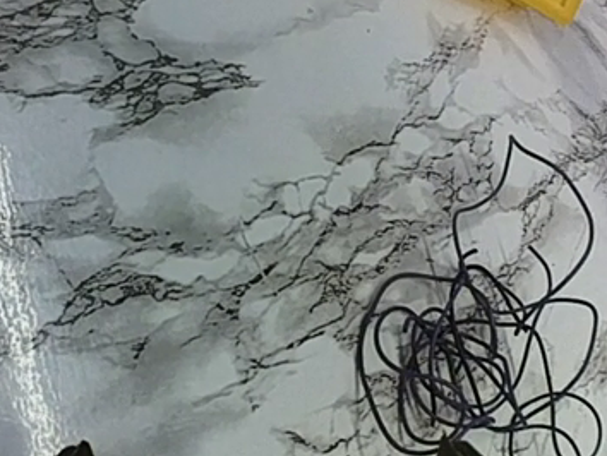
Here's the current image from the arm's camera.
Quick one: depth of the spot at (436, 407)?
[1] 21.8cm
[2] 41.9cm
1
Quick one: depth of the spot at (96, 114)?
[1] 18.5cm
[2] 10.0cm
1
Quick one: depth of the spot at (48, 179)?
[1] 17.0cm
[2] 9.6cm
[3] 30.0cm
1
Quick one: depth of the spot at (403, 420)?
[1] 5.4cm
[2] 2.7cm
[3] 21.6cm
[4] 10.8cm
3
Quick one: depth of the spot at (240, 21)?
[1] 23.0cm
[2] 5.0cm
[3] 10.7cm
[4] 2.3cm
1
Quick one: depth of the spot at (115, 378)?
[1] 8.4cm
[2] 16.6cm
2
